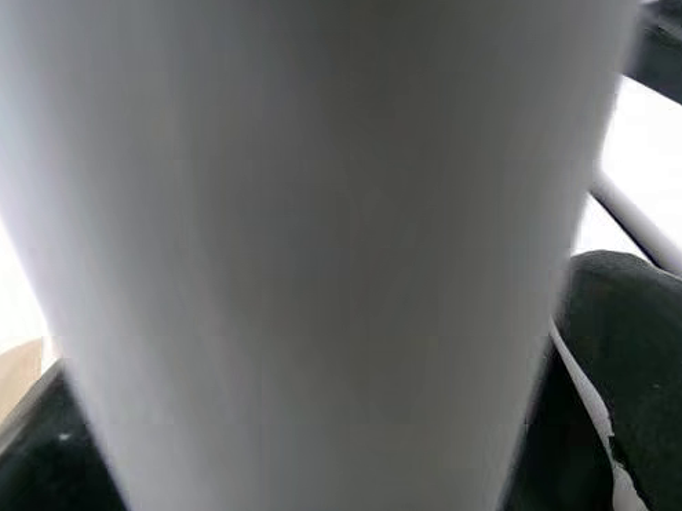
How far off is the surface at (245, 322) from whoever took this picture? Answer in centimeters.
5.6 cm
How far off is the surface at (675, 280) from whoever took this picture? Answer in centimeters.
7.7 cm
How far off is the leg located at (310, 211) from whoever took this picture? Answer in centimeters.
4.9 cm
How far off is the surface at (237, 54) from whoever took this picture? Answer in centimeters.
4.4 cm
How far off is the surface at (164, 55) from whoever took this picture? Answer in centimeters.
4.4 cm
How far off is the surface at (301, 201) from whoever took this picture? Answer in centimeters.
4.9 cm
